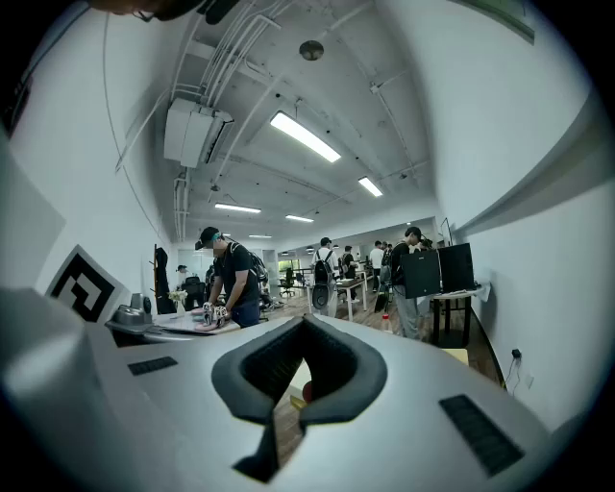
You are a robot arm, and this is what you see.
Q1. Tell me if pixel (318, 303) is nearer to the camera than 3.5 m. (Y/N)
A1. Y

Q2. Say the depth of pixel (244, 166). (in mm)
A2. 3035 mm

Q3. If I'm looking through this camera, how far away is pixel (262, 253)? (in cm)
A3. 621.8 cm

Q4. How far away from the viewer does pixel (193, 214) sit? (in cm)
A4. 514.7 cm

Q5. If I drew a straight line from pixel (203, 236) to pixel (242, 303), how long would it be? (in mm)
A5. 739 mm

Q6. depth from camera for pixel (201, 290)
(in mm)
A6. 2631 mm

